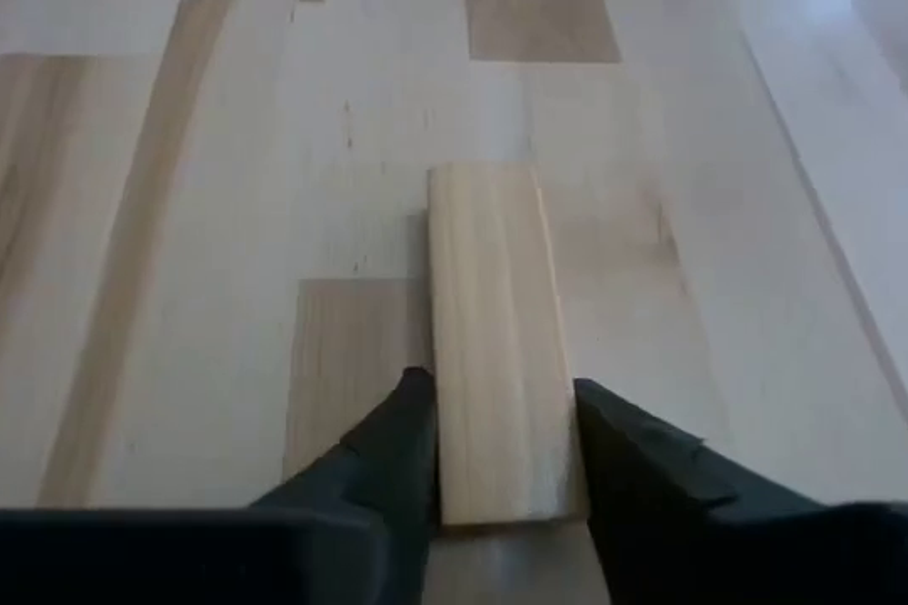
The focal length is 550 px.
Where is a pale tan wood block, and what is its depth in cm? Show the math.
Pixel: (495, 336)
Edge pixels: (434, 346), (563, 338)
Size in the image = √((563 − 434)² + (346 − 338)²) = 129 px
Physical size ≈ 2.4 cm
Distance from the camera = focal length × physical size ÷ size in the image = 550 × 2.4 ÷ 129 = 10.2 cm
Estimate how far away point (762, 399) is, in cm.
11.1
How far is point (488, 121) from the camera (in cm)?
14.0
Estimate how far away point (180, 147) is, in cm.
13.0
